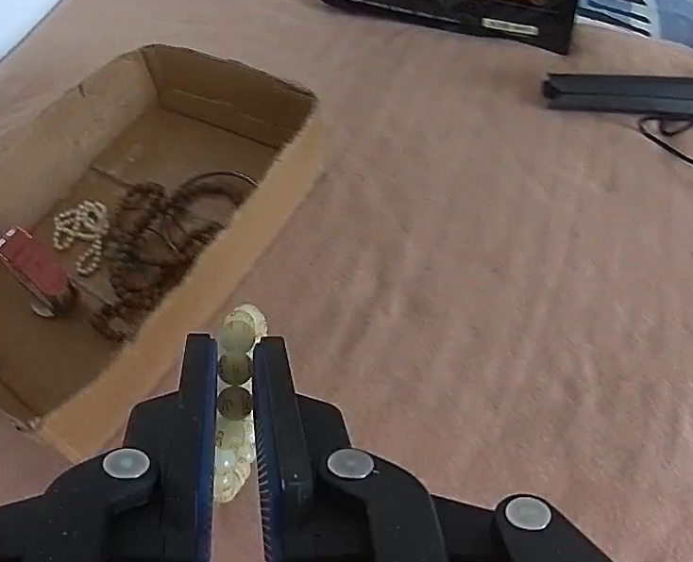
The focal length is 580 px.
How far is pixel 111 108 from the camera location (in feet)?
1.286

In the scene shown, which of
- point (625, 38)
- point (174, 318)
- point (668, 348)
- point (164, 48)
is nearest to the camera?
point (174, 318)

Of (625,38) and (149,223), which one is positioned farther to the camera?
(625,38)

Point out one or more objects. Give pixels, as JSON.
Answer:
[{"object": "cream bead bracelet", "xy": [241, 392]}]

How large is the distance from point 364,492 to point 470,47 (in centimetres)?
45.6

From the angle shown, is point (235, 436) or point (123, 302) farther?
point (123, 302)

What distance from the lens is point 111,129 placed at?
401 millimetres

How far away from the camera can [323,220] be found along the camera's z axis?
1.203ft

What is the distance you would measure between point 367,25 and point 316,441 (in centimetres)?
46.7

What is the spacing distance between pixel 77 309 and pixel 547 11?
41.9 centimetres

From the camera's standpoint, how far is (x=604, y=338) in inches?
12.34

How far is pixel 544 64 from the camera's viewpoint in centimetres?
44.5

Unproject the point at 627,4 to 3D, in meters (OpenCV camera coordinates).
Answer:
(0.316, -0.274, 0.519)

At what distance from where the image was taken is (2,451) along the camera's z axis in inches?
11.11

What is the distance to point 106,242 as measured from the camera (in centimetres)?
35.5

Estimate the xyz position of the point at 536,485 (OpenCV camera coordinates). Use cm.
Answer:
(9.9, 10.4, 27.2)

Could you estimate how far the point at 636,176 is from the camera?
14.87 inches

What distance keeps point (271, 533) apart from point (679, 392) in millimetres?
300
